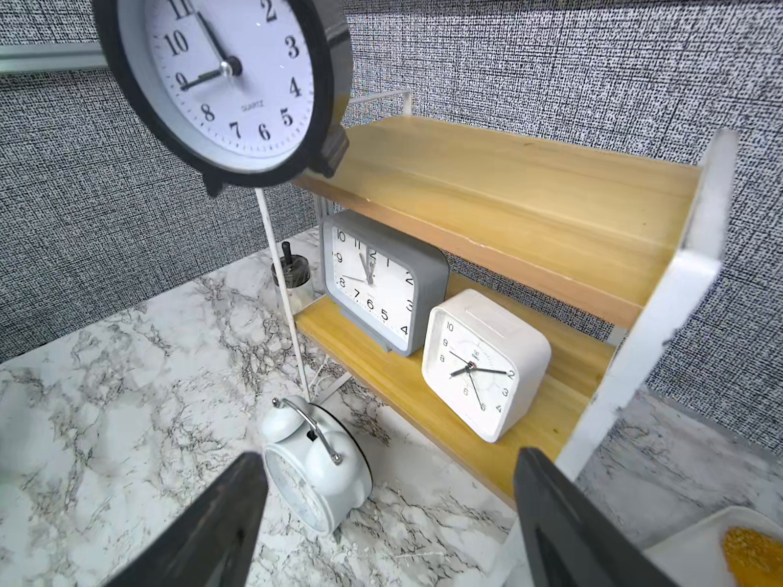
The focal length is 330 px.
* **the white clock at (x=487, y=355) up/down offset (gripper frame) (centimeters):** 6 down
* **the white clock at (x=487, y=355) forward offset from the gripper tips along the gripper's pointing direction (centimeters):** 13
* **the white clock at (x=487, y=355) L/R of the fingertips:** right
